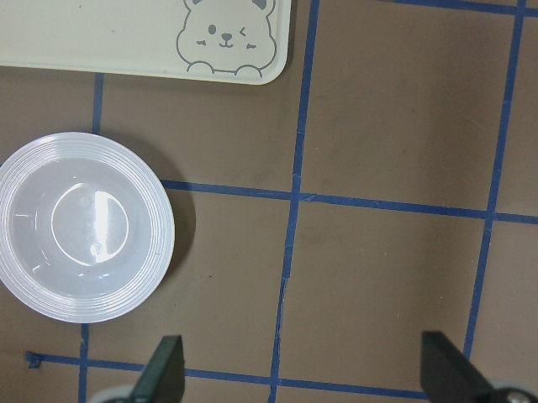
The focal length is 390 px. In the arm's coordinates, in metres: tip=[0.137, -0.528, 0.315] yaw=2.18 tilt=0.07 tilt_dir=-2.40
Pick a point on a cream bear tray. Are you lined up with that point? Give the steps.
Cream bear tray: at (230, 41)
Where the gripper would land: (284, 237)
Error right in the image ≈ -0.056 m
Error up in the image ≈ 0.232 m
Image right, in the arm's axes = (cos(yaw), sin(yaw)) = (cos(2.18), sin(2.18)) = (-0.572, 0.820)
Image up, in the arm's axes = (-sin(yaw), cos(yaw)) = (-0.820, -0.572)
Move = error right * image right + error up * image up = -0.056 * (-0.572, 0.820) + 0.232 * (-0.820, -0.572) = (-0.158, -0.179) m
New position = tip + move = (0.137, -0.528) + (-0.158, -0.179) = (-0.021, -0.707) m
Length of the move = sqrt((-0.158)^2 + (-0.179)^2) = 0.239 m
Lined up (within 0.02 m)? 0.239 >= 0.02, so no
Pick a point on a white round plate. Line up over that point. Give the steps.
White round plate: at (87, 217)
Where the gripper would land: (284, 237)
Error right in the image ≈ -0.238 m
Error up in the image ≈ 0.031 m
Image right, in the arm's axes = (cos(yaw), sin(yaw)) = (cos(2.18), sin(2.18)) = (-0.572, 0.820)
Image up, in the arm's axes = (-sin(yaw), cos(yaw)) = (-0.820, -0.572)
Move = error right * image right + error up * image up = -0.238 * (-0.572, 0.820) + 0.031 * (-0.820, -0.572) = (0.111, -0.213) m
New position = tip + move = (0.137, -0.528) + (0.111, -0.213) = (0.248, -0.741) m
Length of the move = sqrt(0.111^2 + (-0.213)^2) = 0.240 m
Already lined up (within 0.02 m)? 0.240 >= 0.02, so no
